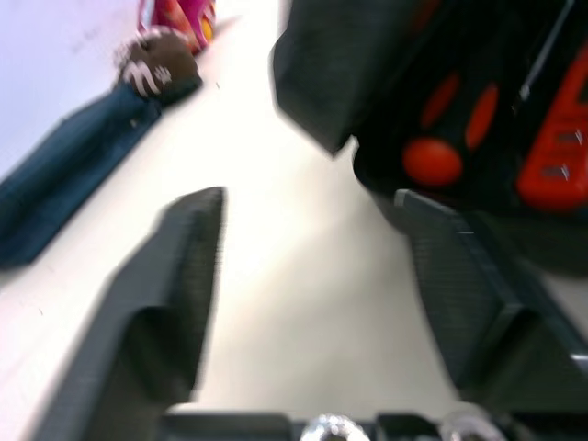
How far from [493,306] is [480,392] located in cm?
2.1

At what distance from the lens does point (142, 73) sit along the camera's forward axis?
1.293ft

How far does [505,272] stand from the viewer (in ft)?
0.20

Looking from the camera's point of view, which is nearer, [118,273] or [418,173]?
[118,273]

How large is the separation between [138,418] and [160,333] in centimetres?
1.5

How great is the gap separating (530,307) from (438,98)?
90 millimetres

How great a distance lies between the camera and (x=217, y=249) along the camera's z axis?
0.283ft

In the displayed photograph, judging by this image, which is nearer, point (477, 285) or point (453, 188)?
point (477, 285)

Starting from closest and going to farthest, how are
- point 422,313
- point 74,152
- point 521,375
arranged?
1. point 521,375
2. point 422,313
3. point 74,152

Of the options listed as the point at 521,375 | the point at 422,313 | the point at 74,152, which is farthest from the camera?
the point at 74,152

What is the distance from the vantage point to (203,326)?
7.5 centimetres

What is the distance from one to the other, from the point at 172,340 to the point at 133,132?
0.40m

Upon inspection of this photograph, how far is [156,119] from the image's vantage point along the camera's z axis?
16.53 inches

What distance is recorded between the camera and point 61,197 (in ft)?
1.20

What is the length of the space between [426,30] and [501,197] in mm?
60

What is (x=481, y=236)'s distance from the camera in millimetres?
67

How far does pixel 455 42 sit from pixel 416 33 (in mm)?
34

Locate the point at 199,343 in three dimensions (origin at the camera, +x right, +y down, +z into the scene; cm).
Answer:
(-1.9, 2.5, 7.3)

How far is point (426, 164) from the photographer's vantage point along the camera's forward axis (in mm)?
120

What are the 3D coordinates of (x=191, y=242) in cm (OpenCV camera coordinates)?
(-1.9, 0.4, 6.7)

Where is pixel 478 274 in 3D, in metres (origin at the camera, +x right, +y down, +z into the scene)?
(0.032, 0.009, 0.062)

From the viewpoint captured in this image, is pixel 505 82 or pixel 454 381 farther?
pixel 505 82

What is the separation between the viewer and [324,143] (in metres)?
0.13
